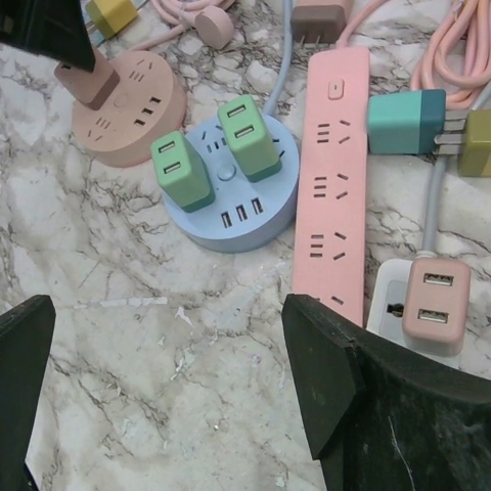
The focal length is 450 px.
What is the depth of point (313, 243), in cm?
28.9
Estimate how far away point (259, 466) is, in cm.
28.3
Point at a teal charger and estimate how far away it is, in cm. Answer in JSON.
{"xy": [404, 113], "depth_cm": 27.9}
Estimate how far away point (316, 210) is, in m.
0.295
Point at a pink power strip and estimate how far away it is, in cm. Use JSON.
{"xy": [331, 184], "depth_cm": 29.6}
